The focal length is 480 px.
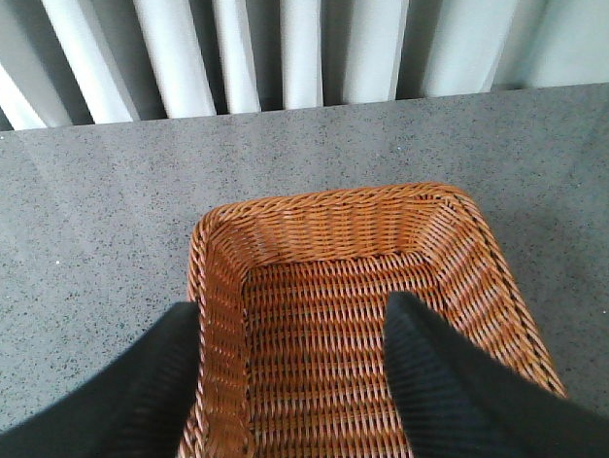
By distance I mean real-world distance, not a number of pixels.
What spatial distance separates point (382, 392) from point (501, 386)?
0.314 metres

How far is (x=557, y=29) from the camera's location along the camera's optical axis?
561 mm

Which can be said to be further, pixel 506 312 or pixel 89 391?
pixel 506 312

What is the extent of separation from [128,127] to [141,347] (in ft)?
1.793

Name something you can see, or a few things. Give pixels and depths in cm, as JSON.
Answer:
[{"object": "brown wicker basket", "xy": [324, 213], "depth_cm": 42.5}]

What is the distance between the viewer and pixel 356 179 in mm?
529

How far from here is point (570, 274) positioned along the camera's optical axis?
0.453 m

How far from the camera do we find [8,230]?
0.494 metres

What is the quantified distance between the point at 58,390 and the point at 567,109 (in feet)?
2.077

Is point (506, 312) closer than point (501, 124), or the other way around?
point (506, 312)

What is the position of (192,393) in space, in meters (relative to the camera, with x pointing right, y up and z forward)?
(-0.024, -0.036, 0.107)

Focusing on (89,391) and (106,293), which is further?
(106,293)

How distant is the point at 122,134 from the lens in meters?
0.577

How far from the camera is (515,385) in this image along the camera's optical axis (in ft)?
0.250

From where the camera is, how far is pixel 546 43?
0.579m

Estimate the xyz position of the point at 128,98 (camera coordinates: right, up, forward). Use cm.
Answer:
(-21.2, 15.7, 57.0)

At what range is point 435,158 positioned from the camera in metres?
0.553

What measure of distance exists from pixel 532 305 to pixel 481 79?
303mm
